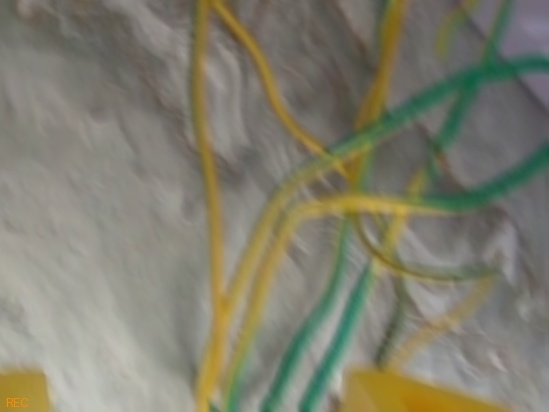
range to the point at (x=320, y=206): 179mm
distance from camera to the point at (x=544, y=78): 239mm
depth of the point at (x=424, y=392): 86mm
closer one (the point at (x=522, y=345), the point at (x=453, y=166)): The point at (x=453, y=166)
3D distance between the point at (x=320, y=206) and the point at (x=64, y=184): 69mm
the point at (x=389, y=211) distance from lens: 204mm
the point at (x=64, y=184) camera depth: 133mm
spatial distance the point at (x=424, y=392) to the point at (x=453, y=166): 145mm
